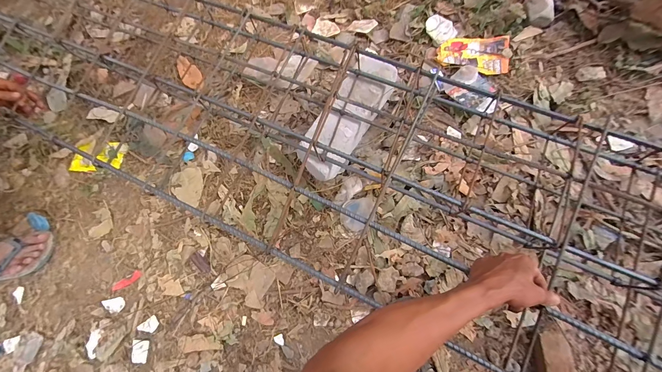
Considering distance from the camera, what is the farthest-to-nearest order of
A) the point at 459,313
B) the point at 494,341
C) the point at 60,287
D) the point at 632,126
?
the point at 60,287 → the point at 632,126 → the point at 494,341 → the point at 459,313

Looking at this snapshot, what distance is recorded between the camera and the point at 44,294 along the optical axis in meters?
0.733

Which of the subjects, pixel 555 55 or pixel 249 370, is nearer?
pixel 249 370

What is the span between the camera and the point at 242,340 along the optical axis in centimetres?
65.5

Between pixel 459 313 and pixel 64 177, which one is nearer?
pixel 459 313

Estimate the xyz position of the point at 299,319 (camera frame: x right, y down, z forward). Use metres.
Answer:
(-0.074, 0.309, 0.660)

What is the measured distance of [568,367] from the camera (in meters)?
0.549

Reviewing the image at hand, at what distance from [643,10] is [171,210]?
4.074 feet

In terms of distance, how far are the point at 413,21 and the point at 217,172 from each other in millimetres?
677

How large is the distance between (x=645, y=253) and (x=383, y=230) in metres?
0.567

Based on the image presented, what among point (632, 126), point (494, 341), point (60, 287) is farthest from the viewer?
point (60, 287)

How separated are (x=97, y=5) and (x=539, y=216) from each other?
139.3cm

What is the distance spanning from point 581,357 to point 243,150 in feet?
2.883

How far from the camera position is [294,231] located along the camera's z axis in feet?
2.352

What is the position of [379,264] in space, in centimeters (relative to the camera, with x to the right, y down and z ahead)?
(11.5, 18.4, 67.2)

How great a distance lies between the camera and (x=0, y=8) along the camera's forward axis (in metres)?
0.867

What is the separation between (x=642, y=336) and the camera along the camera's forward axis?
0.545 meters

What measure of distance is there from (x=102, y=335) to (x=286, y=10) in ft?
3.244

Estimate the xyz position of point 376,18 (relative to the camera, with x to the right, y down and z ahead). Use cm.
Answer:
(13.3, -48.9, 83.3)

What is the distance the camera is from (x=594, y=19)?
69.2cm

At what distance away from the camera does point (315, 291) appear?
0.675 metres

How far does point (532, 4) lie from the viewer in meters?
0.730
